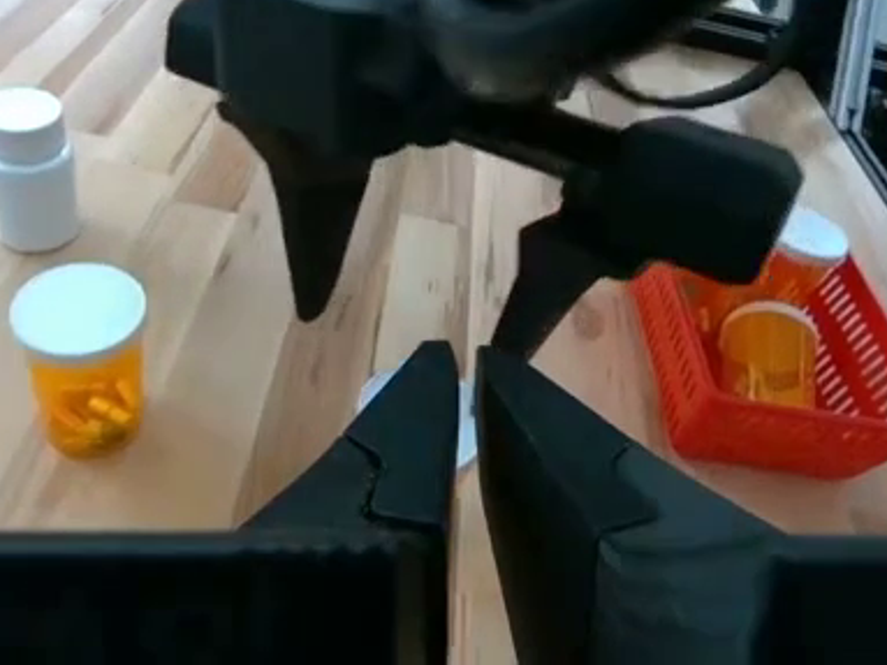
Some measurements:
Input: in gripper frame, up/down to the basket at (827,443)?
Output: 133 mm down.
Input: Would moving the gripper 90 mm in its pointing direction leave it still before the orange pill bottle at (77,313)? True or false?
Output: True.
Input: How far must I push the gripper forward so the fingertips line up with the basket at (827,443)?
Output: Roughly 180 mm.
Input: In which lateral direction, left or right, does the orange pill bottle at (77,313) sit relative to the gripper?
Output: Left.
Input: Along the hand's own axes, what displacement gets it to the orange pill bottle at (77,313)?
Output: 124 mm left, 53 mm down and 140 mm forward.
